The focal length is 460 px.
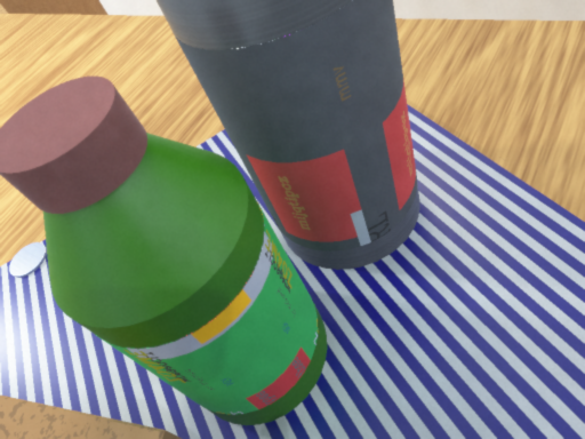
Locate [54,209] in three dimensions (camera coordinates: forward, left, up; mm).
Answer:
(97, 51, 2)

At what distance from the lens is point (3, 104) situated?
1.387 ft

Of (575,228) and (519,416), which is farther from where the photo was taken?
(575,228)

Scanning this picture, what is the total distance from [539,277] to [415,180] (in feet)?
0.198

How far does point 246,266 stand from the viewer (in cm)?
11.7

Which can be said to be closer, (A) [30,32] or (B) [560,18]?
(B) [560,18]

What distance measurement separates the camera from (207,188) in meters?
0.112

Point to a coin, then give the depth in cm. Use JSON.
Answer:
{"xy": [27, 260], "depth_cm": 26.7}

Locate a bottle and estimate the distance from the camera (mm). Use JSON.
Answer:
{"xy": [165, 254], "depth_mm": 104}

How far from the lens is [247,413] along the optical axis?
0.525 ft

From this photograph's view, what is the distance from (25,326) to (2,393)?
0.035 metres

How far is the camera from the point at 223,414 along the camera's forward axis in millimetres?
163

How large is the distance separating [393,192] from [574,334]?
0.259 feet

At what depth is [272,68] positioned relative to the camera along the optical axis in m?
0.123

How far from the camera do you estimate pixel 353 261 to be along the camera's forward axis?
0.196m

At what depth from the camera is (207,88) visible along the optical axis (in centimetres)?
14.3

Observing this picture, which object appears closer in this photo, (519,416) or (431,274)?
(519,416)

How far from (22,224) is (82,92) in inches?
9.41

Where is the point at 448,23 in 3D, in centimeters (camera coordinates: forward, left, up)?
(29.4, -10.0, 12.6)
